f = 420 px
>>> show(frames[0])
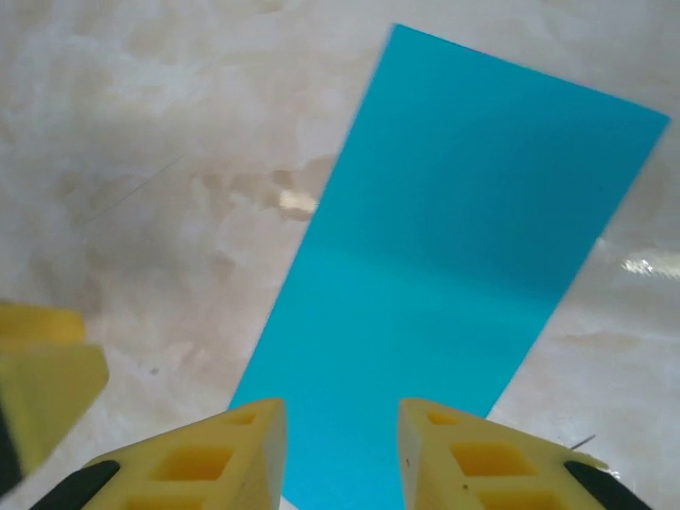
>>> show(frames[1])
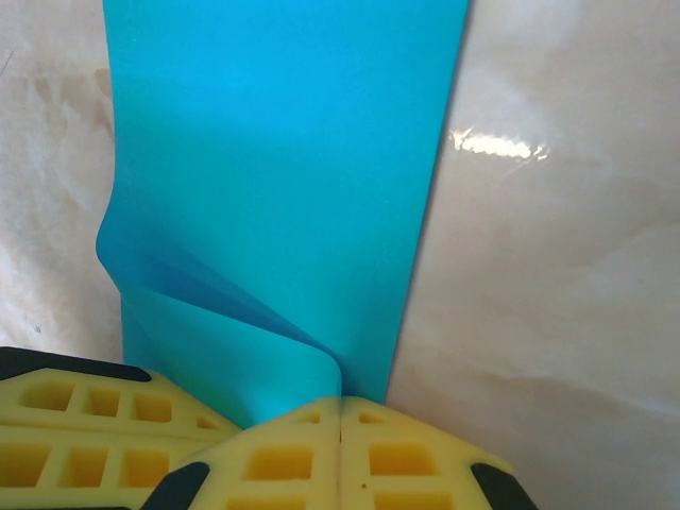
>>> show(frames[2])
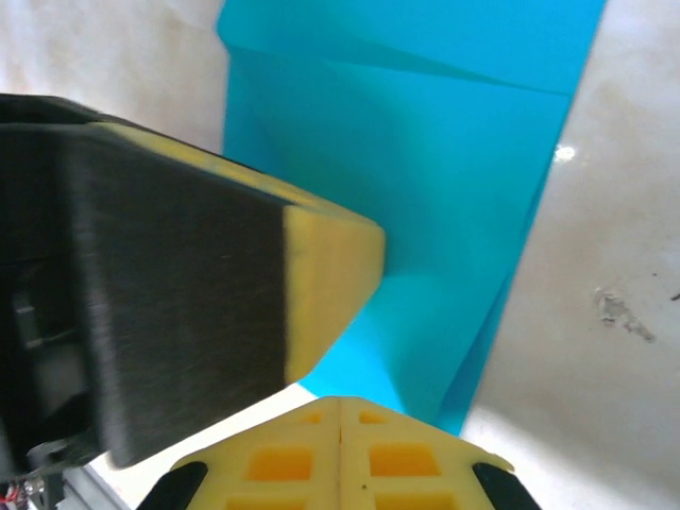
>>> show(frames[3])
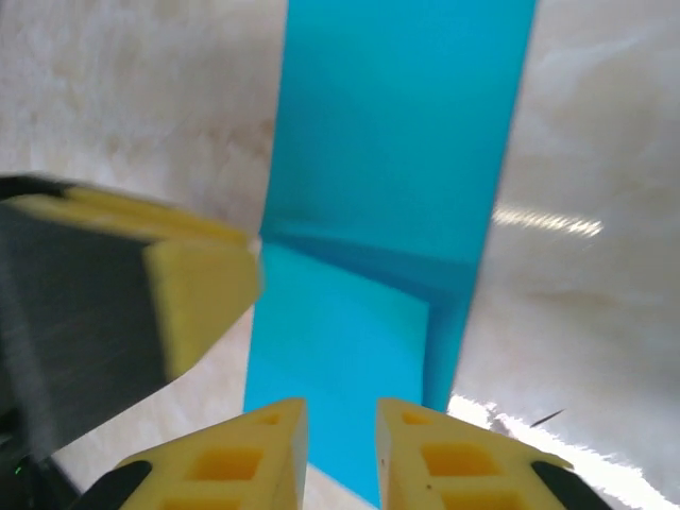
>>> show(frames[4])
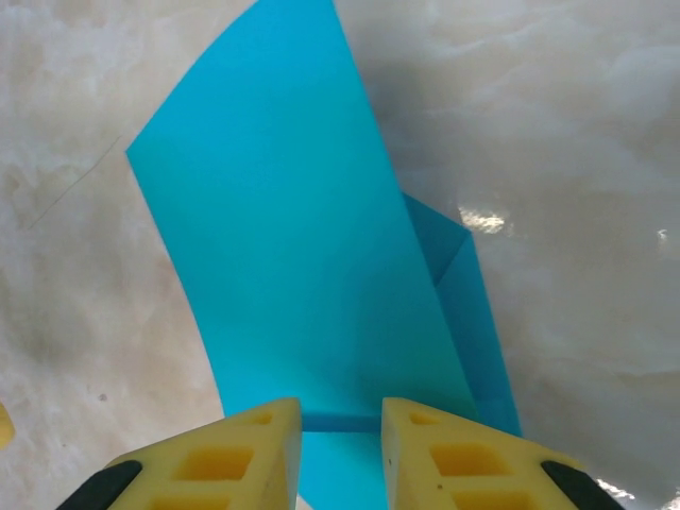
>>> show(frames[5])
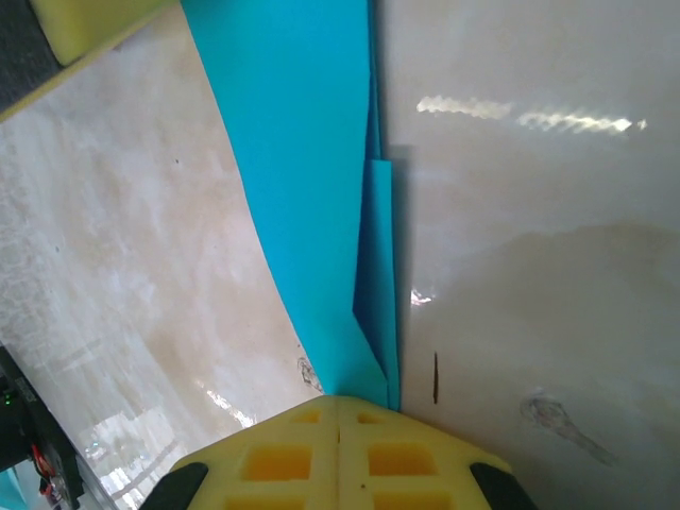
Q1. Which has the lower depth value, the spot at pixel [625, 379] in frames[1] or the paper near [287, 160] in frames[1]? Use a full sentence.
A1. Comparing how far the spot at pixel [625, 379] in frames[1] and the paper near [287, 160] in frames[1] are from the camera, the nearer is the spot at pixel [625, 379] in frames[1].

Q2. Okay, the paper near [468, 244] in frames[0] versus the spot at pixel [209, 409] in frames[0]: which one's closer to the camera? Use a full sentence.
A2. From the camera's viewpoint, the closer of the paper near [468, 244] in frames[0] and the spot at pixel [209, 409] in frames[0] is the paper near [468, 244] in frames[0].

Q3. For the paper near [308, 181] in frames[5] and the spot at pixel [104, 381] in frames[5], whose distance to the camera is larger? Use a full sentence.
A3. Of the paper near [308, 181] in frames[5] and the spot at pixel [104, 381] in frames[5], the more remote from the camera is the spot at pixel [104, 381] in frames[5].

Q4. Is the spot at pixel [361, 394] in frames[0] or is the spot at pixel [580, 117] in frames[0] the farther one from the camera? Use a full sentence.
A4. Of the spot at pixel [361, 394] in frames[0] and the spot at pixel [580, 117] in frames[0], the more remote from the camera is the spot at pixel [361, 394] in frames[0].

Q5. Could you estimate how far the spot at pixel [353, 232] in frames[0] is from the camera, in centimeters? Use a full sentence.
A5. Along the camera's viewing axis, the spot at pixel [353, 232] in frames[0] is 16.5 cm out.

